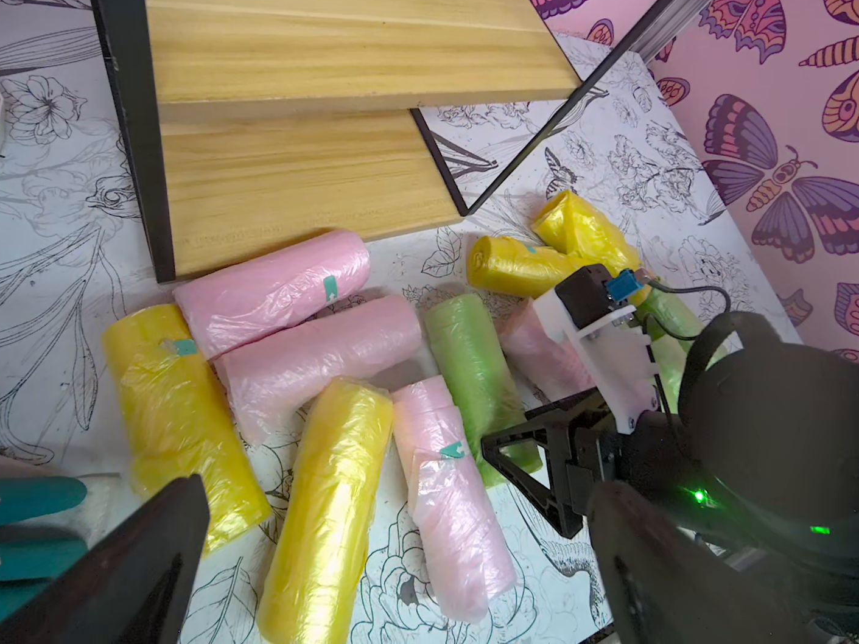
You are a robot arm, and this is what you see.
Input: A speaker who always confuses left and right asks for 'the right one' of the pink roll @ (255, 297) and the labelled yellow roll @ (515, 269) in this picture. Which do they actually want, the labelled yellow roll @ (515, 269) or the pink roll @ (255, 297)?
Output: The pink roll.
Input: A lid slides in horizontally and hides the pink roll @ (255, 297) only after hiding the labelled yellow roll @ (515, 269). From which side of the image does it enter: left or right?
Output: Right.
